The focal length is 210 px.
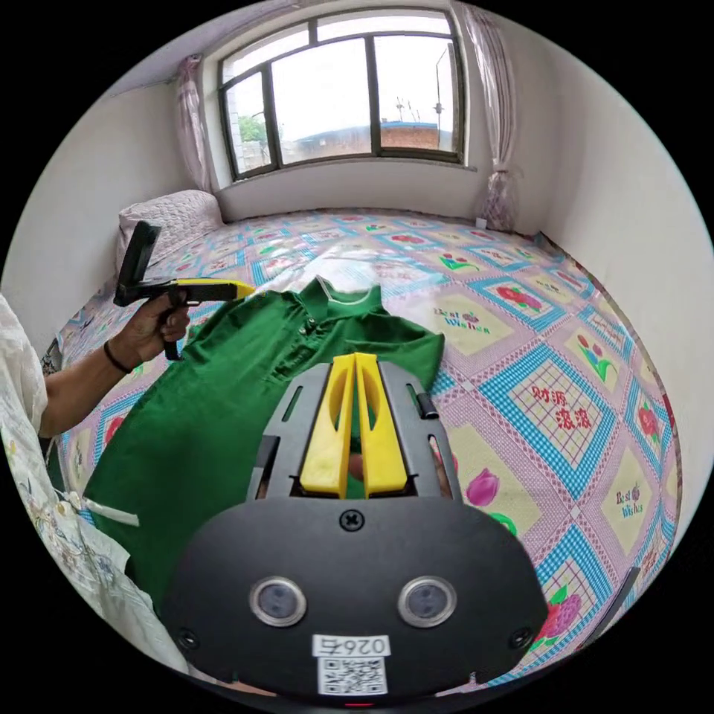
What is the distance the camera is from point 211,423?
0.938 ft

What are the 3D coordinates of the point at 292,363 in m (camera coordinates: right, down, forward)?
(-0.114, 0.006, 0.354)

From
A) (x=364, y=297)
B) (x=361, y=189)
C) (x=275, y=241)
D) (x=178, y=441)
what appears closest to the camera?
(x=178, y=441)

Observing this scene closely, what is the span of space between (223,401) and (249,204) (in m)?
2.14

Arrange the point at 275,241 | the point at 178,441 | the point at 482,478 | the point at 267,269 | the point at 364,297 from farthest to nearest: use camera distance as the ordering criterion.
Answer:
the point at 275,241
the point at 267,269
the point at 364,297
the point at 178,441
the point at 482,478

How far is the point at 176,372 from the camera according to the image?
14.34 inches

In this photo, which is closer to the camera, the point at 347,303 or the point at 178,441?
the point at 178,441

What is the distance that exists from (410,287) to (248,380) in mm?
450

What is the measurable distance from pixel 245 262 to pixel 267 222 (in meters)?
0.92

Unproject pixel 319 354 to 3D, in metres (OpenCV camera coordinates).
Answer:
(-0.069, -0.009, 0.365)

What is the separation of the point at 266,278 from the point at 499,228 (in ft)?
4.86

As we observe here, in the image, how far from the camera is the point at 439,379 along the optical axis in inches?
12.93

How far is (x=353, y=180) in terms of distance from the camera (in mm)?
1220

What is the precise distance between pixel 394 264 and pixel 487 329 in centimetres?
37.4

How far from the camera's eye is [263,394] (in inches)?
12.75

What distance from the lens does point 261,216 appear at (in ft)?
5.28

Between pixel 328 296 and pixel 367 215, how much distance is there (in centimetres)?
110.1

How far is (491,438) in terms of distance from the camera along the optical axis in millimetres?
251

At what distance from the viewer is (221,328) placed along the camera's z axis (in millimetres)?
432

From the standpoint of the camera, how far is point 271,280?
61.1cm

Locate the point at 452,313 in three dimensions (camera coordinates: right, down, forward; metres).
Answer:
(0.218, -0.107, 0.447)

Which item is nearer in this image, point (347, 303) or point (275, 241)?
point (347, 303)

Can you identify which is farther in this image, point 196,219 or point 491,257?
point 196,219
